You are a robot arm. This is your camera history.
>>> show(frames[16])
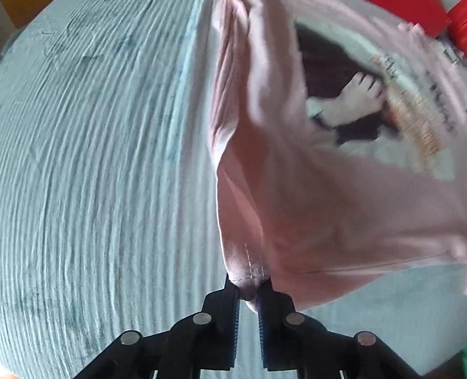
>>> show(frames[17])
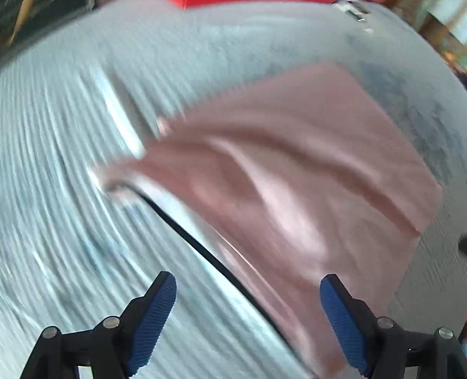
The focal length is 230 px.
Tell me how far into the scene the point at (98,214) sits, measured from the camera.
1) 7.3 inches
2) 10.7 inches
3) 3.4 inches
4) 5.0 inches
1)
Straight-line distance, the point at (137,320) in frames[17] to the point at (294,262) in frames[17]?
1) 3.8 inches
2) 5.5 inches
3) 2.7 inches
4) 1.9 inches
2)
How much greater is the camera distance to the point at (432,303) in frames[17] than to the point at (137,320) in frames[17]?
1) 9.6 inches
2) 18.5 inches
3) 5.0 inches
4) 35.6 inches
3)
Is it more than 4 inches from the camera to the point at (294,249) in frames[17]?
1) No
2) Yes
2)
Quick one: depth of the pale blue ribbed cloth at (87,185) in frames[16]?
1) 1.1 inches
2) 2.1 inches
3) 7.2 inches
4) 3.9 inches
3)
